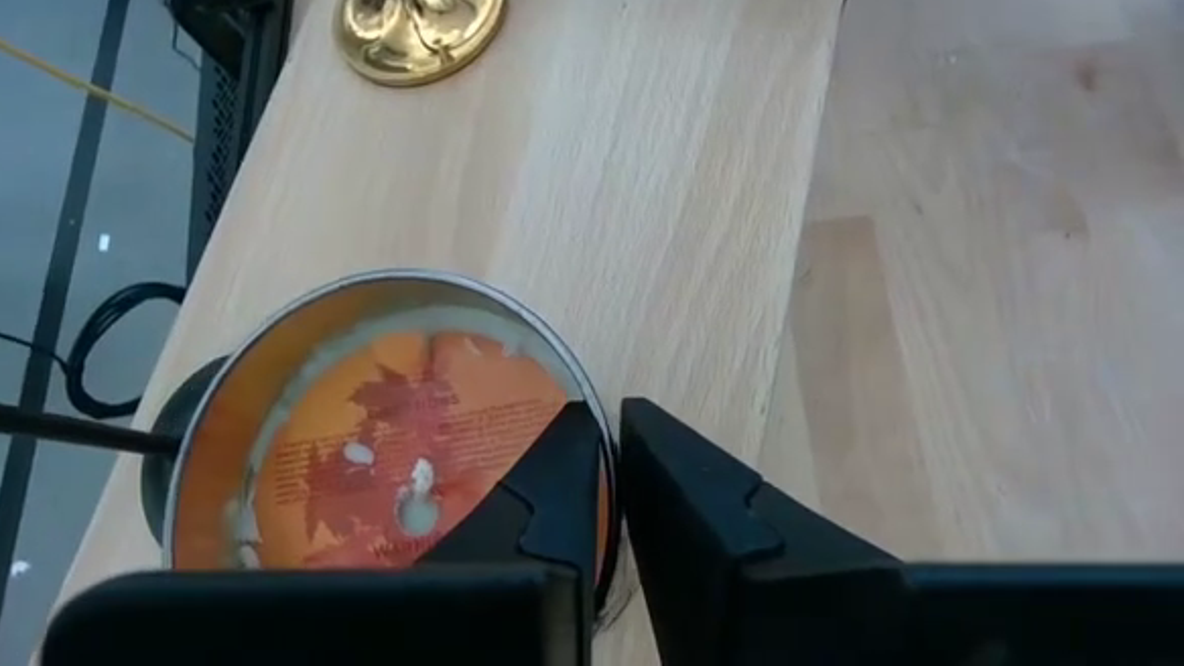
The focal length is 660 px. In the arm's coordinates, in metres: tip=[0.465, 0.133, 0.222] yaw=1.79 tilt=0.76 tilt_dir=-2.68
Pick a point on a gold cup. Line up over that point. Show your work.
Gold cup: pixel (423, 5)
Spot straight below the gripper: (667, 519)
Gap right in the image: about -0.063 m
Gap up in the image: about 0.158 m
Image right, in the arm's axes = (cos(yaw), sin(yaw)) = (cos(1.79), sin(1.79)) = (-0.217, 0.976)
Image up, in the arm's axes = (-sin(yaw), cos(yaw)) = (-0.976, -0.217)
Move = gap right * image right + gap up * image up = -0.063 * (-0.217, 0.976) + 0.158 * (-0.976, -0.217) = (-0.141, -0.096) m
Goal = tip + move = (0.465, 0.133) + (-0.141, -0.096) = (0.324, 0.037) m
Length of the move = sqrt((-0.141)^2 + (-0.096)^2) = 0.171 m
Lined up already (within 0.02 m)? 0.171 >= 0.02, so no
